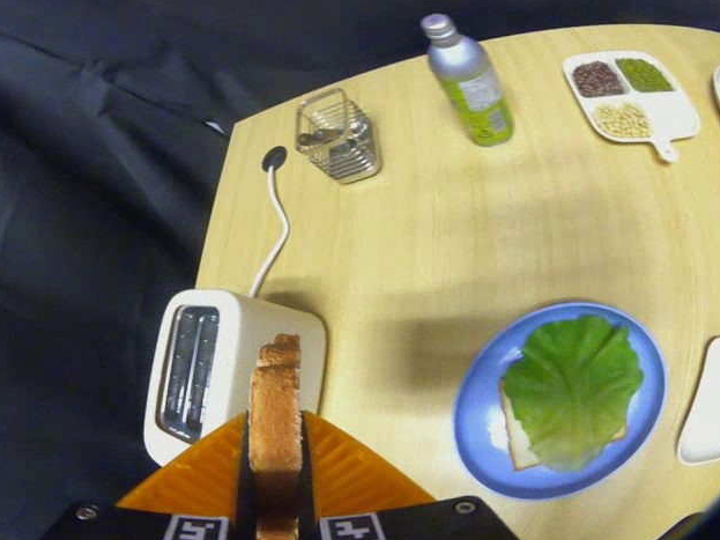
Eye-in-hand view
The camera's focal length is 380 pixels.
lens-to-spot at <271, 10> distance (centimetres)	53.4
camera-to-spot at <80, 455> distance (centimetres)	56.5
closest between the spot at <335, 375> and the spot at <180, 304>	spot at <180, 304>
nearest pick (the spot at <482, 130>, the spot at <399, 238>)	spot at <482, 130>
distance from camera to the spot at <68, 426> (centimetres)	56.7
